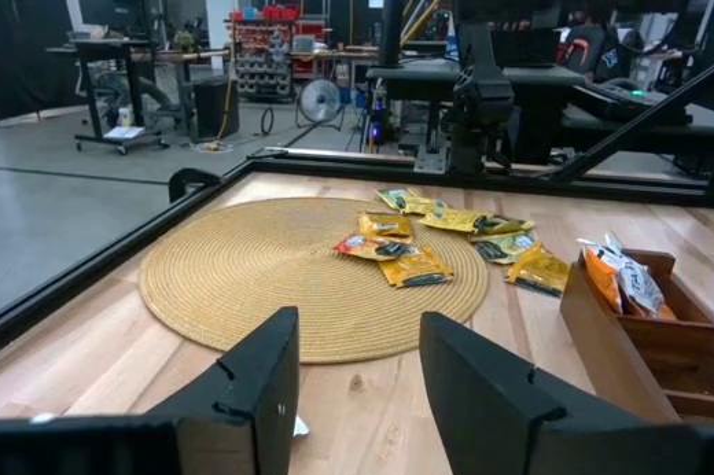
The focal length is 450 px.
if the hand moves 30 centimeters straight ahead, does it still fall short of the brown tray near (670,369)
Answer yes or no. no
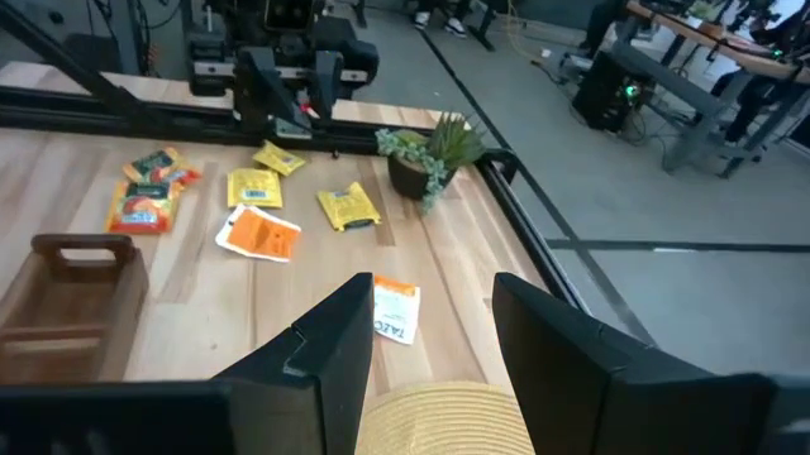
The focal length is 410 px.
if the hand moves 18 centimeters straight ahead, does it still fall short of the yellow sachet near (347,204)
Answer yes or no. yes
